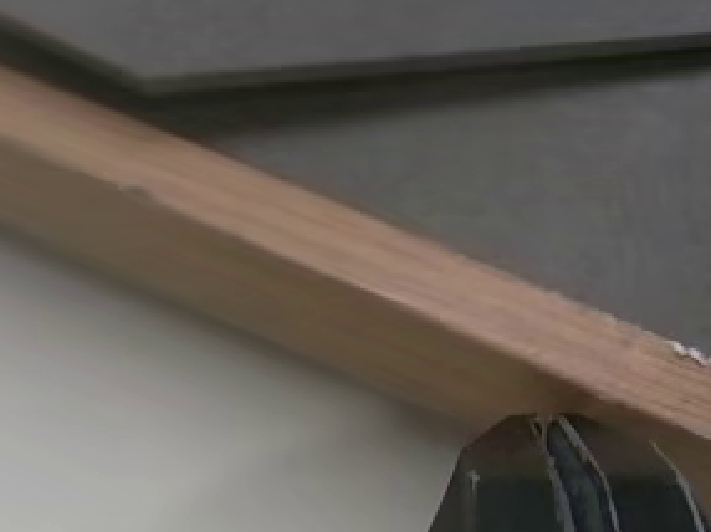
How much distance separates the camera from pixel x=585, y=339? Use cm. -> ~10.1 centimetres
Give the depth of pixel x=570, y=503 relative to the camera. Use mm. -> ~70 millimetres
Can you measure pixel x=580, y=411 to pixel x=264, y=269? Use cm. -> ~3.7 centimetres
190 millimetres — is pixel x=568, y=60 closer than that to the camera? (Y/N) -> Y
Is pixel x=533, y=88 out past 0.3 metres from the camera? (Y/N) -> N
